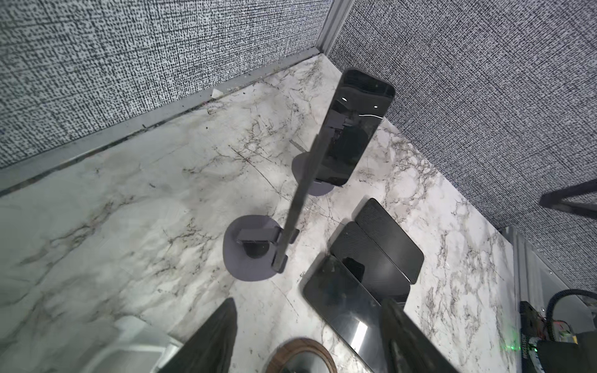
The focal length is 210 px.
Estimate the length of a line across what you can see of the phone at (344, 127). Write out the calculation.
True span: about 6.9 cm
Opposite edges: (324, 118), (370, 139)
Apparent span = sqrt((370 - 324)^2 + (139 - 118)^2) = 51 px
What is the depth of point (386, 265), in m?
0.346
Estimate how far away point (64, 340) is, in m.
0.181
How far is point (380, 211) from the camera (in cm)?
38.9
